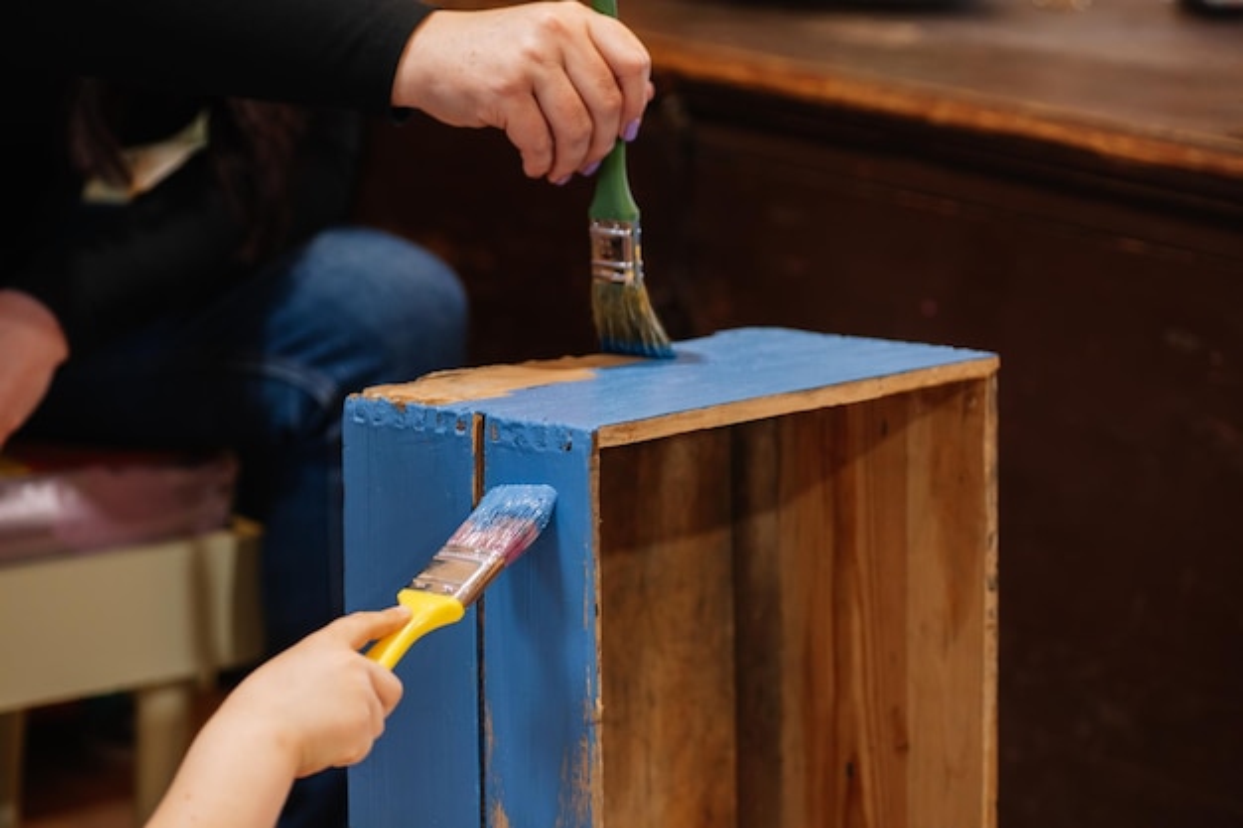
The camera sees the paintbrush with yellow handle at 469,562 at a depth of 1.49 m.
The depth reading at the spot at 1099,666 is 2.15 m.
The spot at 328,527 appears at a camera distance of 2.16 m.
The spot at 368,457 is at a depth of 1.60 m.
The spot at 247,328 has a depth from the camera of 2.16 m.
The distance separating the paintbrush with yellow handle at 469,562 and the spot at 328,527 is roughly 0.69 m.
